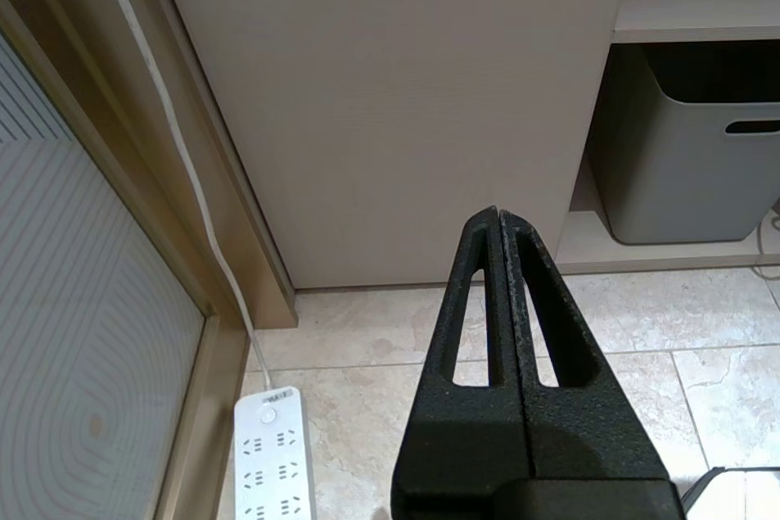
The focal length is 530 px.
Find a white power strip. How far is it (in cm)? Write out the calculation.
Pixel: (271, 456)
Edge pixels: (234, 456), (307, 455)
Apparent span = √((307 - 234)² + (456 - 455)²) = 73 px
True span ≈ 9.5 cm
Distance = focal length · true span / apparent span = 530 · 9.5 / 73 = 69.0 cm
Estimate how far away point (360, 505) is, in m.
0.675
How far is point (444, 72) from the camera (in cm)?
53.5
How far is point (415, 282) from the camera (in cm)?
84.0
